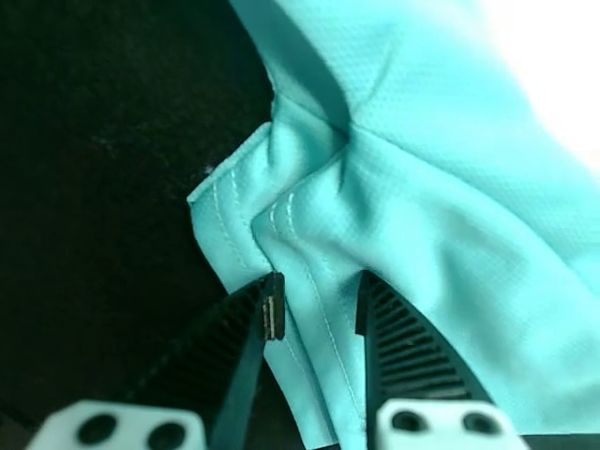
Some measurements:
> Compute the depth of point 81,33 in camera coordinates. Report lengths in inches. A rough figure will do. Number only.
4
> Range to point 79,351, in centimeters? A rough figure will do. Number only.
16
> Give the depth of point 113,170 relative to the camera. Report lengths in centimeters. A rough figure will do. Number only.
12
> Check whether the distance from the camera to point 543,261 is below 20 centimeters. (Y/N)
Y
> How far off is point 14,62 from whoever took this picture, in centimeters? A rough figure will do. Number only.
11
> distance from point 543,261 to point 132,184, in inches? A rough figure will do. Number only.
5
